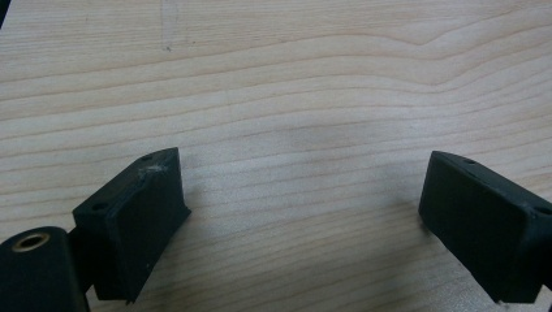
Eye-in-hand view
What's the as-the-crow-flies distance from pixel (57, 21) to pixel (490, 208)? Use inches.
Between pixel (57, 21) and pixel (490, 208), the distance is 8.0 in.
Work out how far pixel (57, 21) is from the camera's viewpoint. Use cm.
The camera is separated from pixel (57, 21) by 14.9 cm.
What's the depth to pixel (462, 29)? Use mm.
The camera is separated from pixel (462, 29) by 145 mm.
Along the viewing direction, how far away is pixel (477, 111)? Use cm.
Relative to the camera, pixel (477, 111) sits at a depth of 12.3 cm.
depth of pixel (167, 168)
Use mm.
The camera is separated from pixel (167, 168) by 80 mm.
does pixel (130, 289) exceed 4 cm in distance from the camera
yes
